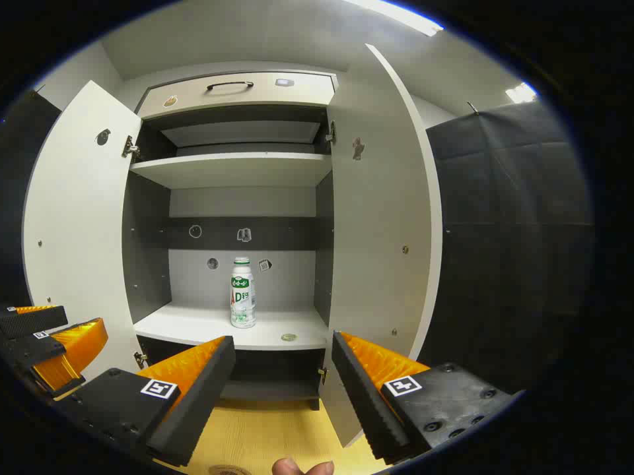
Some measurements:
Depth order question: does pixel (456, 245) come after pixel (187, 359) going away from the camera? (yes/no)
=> Yes.
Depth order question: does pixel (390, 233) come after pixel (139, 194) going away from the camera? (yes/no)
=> No.
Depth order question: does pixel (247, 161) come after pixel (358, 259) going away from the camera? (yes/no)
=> Yes.
